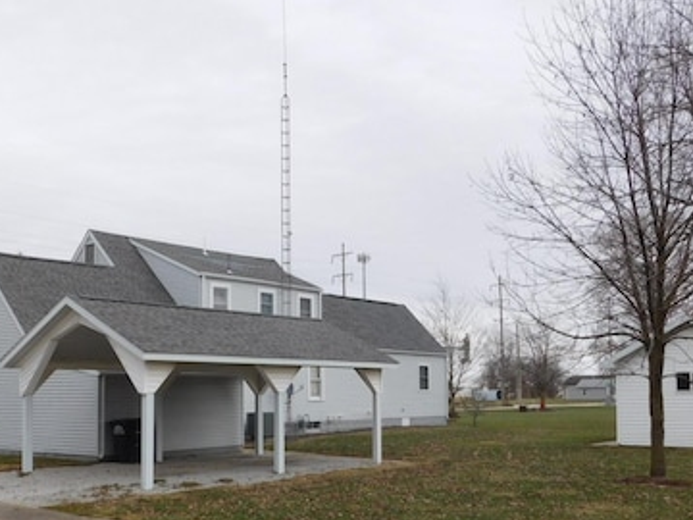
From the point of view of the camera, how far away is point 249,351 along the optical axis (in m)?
16.2

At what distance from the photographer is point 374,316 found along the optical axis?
116 ft

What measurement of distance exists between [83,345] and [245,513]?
7.08 m

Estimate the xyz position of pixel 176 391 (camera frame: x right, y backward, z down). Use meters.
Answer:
(-4.64, -21.21, 3.61)

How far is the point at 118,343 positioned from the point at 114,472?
13.2 feet

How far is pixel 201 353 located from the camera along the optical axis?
48.9 feet

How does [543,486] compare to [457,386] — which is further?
[457,386]

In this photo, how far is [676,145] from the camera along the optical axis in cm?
1448

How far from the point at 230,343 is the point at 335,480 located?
140 inches

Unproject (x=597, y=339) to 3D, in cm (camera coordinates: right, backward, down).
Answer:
(535, -1660, 172)

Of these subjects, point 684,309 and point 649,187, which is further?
point 684,309

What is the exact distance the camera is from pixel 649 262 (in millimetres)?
14594

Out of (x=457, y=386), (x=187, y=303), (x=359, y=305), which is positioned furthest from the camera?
(x=457, y=386)

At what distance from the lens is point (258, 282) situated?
27.7 meters

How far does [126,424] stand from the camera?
19453 millimetres

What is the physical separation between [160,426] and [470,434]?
13001mm

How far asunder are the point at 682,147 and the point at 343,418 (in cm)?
1911

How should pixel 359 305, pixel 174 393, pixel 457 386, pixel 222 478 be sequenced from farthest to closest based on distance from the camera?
pixel 457 386 > pixel 359 305 > pixel 174 393 > pixel 222 478

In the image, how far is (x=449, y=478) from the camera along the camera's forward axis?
15.6 metres

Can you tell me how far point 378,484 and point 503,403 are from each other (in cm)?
5977

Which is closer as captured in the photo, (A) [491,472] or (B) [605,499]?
(B) [605,499]

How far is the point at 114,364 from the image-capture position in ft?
60.5

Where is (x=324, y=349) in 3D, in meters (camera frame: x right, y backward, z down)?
(-0.53, -18.73, 2.16)
